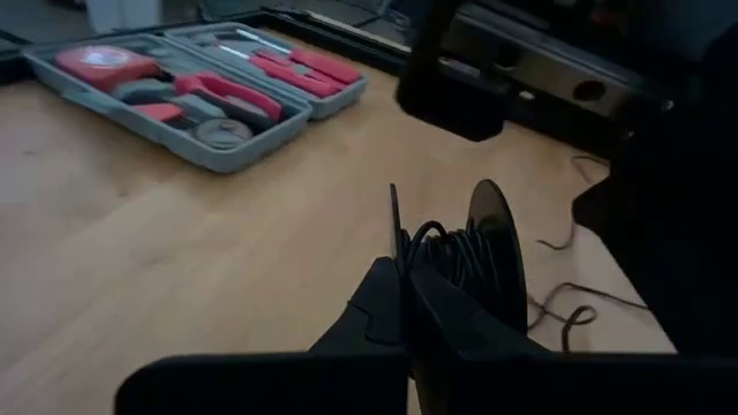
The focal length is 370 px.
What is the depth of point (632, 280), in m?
0.095
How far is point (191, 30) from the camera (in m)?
0.413
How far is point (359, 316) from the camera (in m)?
0.070
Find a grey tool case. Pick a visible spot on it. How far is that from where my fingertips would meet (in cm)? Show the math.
Where the fingertips would meet: pixel (405, 275), depth ≈ 11.0 cm
Grey tool case: pixel (180, 61), depth ≈ 35.5 cm
Forward = object depth − fingertip depth = 35.5 − 11.0 = 24.5 cm
Right of the fingertips ≈ -19.3 cm
Down from the fingertips ≈ -16.2 cm
Total distance = √(forward² + right² + down²) = √(24.5² + (-19.3)² + (-16.2)²) = 35.1 cm
